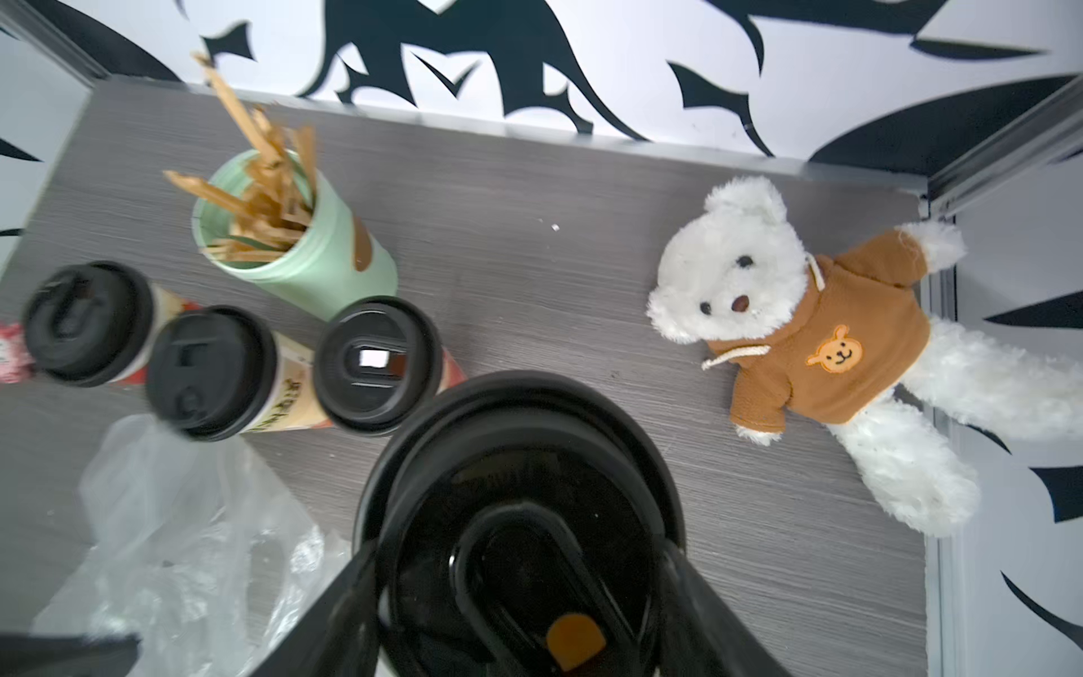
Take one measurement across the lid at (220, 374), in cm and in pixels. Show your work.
True span ≈ 8.0 cm
Opposite edges: (152, 354), (270, 389)
Apparent span = sqrt((270 - 152)^2 + (389 - 354)^2) = 123 px
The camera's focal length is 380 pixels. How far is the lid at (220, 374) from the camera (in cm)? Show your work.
Depth = focal length * true span / apparent span = 380 * 8.0 / 123 = 24.7 cm
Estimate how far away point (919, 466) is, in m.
0.31
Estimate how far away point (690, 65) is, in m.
0.39
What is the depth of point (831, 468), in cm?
36.8
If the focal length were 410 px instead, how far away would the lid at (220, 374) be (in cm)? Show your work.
Depth = focal length * true span / apparent span = 410 * 8.0 / 123 = 26.7 cm
